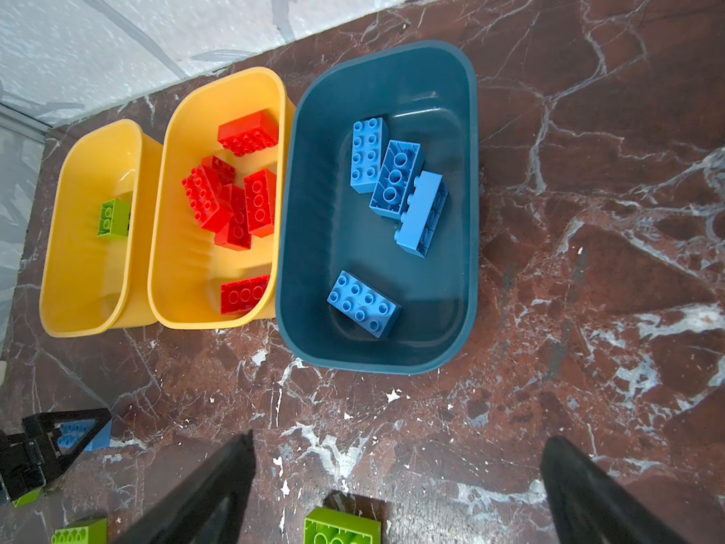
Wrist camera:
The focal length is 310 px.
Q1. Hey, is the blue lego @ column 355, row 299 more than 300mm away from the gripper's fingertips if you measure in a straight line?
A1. no

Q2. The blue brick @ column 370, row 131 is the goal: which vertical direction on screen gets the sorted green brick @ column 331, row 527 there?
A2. up

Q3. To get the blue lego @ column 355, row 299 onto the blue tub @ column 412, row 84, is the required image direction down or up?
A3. up

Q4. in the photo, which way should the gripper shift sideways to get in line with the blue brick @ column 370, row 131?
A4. left

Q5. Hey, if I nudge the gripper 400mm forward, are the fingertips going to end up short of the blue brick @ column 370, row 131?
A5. no

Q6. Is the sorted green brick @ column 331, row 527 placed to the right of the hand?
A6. no

